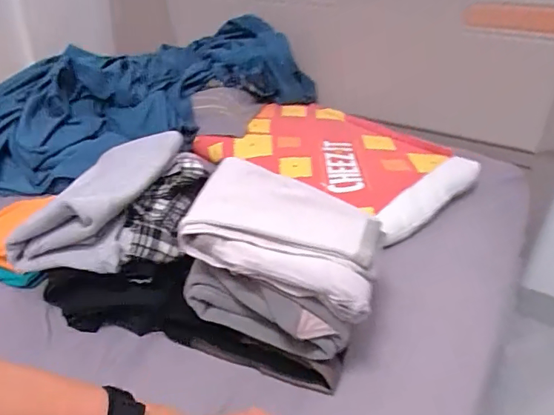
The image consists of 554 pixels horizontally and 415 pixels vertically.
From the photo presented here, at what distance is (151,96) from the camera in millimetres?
1085

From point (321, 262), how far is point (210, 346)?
203 mm

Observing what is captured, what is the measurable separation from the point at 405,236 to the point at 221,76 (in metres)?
0.65

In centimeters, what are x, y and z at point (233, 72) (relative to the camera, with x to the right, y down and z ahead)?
(-11.5, -35.5, 118.1)

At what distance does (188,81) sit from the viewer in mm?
1173

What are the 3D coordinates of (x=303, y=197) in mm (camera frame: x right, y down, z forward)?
(35, -13, 600)

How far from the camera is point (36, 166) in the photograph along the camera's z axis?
93.3 cm

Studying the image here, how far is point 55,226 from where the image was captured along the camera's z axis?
571 millimetres

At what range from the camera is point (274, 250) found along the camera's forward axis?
20.28 inches

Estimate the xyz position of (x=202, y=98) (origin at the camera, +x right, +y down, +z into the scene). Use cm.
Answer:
(-18.8, -27.5, 113.8)

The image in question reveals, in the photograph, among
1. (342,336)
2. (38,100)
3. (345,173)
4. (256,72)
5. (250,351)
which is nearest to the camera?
(342,336)

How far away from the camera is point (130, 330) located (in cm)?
62.8

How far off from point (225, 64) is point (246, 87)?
3.21 inches

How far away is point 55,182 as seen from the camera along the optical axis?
35.74 inches

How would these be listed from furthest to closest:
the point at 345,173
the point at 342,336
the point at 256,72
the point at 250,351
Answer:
the point at 256,72, the point at 345,173, the point at 250,351, the point at 342,336

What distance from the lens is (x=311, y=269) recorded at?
50.3 cm

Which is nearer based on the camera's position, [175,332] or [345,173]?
[175,332]

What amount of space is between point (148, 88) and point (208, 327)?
73.0 centimetres

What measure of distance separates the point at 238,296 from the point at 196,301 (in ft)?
0.19

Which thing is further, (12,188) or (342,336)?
(12,188)

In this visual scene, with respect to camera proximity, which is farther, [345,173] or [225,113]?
[225,113]

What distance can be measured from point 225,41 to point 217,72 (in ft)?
0.43

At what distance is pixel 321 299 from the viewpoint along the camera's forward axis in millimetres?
507
